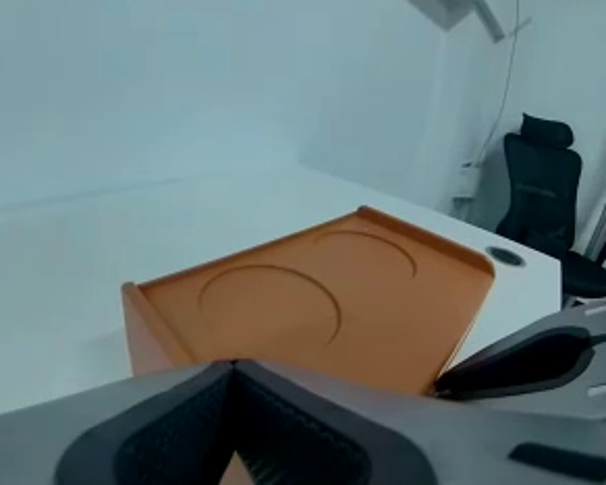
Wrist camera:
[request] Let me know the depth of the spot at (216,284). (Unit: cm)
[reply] Close to 17.7 cm.
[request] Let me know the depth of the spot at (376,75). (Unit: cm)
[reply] Close to 95.6 cm.
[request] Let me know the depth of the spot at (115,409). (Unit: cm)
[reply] Close to 6.5 cm.
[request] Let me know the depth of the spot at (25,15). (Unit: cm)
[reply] Close to 24.9 cm.
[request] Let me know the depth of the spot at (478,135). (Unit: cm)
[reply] Close to 196.4 cm.
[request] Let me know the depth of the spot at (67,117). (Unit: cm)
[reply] Close to 35.7 cm.
